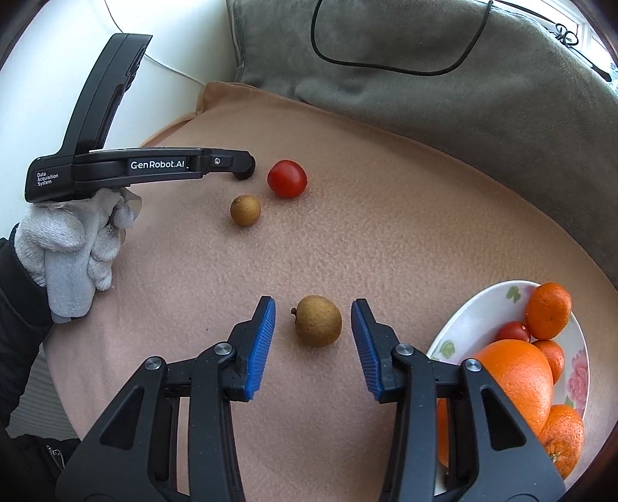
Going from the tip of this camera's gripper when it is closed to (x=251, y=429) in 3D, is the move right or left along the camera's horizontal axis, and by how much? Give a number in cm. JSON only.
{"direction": "left", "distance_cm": 3.5}

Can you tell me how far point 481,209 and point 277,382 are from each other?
0.22 m

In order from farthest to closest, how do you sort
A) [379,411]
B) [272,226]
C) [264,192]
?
1. [264,192]
2. [272,226]
3. [379,411]

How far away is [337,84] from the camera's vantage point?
0.784 ft

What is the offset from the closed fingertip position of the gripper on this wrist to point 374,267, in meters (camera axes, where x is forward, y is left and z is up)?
(0.033, -0.044, 0.020)

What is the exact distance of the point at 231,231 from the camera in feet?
0.62

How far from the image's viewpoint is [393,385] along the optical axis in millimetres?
62

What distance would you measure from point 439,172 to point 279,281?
187 millimetres

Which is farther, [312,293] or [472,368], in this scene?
[312,293]

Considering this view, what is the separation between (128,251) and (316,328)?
0.615 feet

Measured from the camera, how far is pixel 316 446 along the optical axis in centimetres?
9.6

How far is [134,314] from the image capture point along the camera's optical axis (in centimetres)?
14.4

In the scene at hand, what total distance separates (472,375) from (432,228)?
0.461 ft

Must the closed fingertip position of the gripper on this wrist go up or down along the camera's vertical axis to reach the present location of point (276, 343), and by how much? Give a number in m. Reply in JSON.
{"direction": "down", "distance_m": 0.025}

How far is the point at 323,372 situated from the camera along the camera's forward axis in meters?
0.12

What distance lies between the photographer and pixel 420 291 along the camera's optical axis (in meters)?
0.15

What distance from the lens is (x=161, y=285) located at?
159 mm

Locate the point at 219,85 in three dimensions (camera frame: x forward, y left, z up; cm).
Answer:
(29.5, 14.2, 24.9)

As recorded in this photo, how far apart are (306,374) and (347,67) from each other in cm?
28.9

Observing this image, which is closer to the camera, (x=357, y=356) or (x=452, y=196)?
(x=357, y=356)

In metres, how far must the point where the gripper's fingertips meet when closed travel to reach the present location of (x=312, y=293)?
0.03

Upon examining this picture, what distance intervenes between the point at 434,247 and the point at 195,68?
0.41 meters

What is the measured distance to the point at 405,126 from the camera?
211 millimetres

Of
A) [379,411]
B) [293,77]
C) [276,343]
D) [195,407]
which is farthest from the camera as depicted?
[293,77]

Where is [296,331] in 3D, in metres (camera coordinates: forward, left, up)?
(0.129, 0.008, -0.050)

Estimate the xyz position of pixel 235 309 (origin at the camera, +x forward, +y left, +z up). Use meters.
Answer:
(0.150, 0.050, -0.044)

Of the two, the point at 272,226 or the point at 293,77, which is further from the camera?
the point at 293,77
